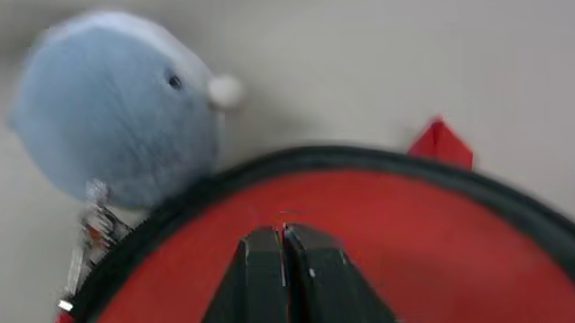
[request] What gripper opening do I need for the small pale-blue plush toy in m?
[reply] roughly 0.073 m
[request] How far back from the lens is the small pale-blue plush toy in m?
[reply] roughly 0.151 m
